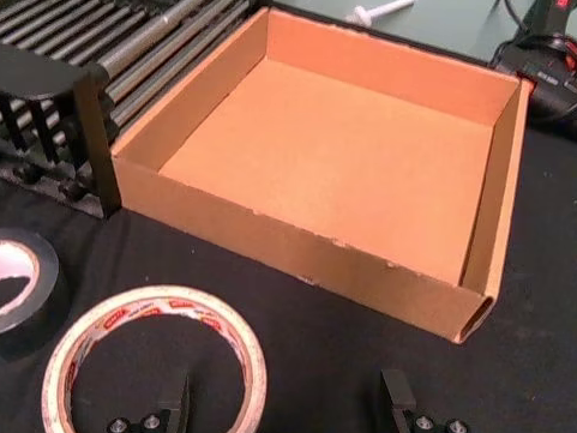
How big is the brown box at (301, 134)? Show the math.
True size ~ 20.0 cm
Edge pixels: (178, 84), (509, 220)
Apparent size = sqrt((509 - 178)**2 + (220 - 84)**2) = 358 px
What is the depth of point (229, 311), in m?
0.223
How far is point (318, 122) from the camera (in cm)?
33.5
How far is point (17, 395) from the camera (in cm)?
19.8
